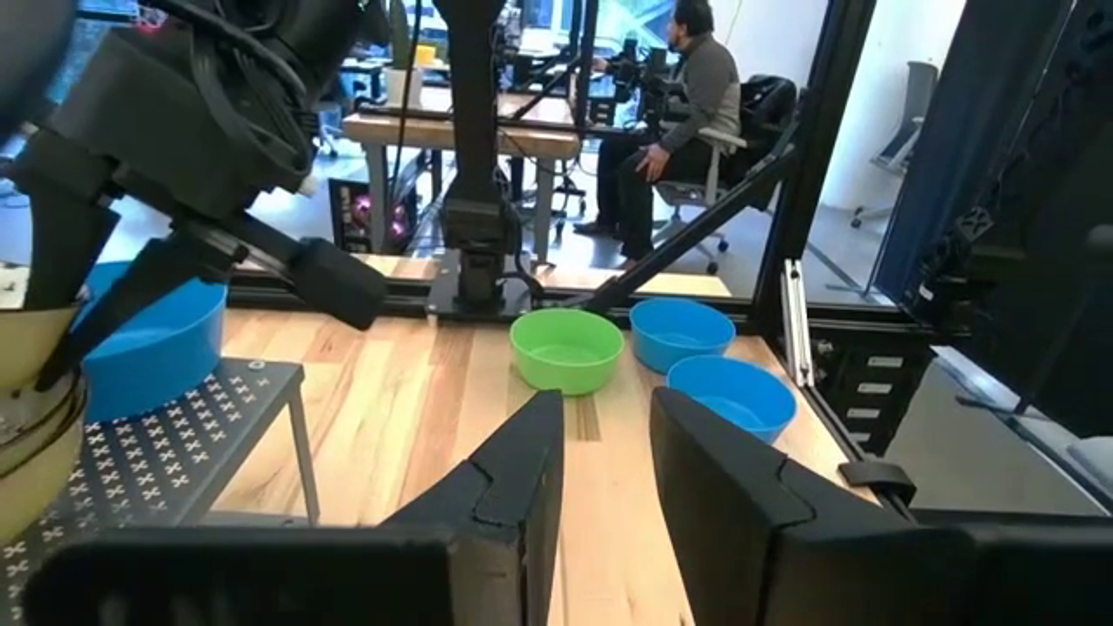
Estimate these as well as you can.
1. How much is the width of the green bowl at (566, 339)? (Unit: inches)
Close to 4.4 in.
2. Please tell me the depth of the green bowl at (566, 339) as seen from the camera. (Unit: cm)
Roughly 63.5 cm.
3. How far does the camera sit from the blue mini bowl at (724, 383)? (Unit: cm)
Close to 56.9 cm.
